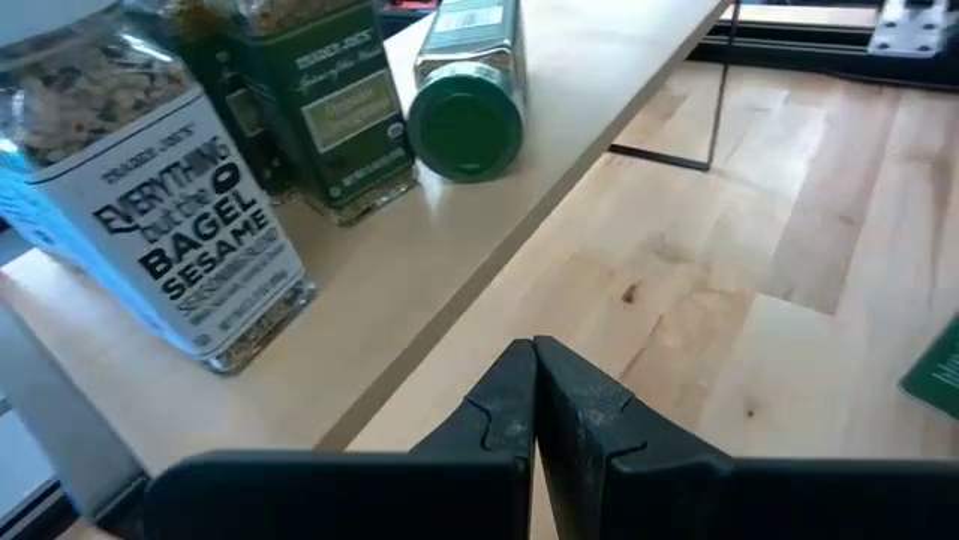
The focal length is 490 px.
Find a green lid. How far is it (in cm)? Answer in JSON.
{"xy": [465, 111], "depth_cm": 17.5}
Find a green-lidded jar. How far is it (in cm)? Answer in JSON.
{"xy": [310, 53], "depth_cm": 14.5}
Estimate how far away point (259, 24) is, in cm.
13.2
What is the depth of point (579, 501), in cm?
7.1
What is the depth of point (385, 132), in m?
0.177
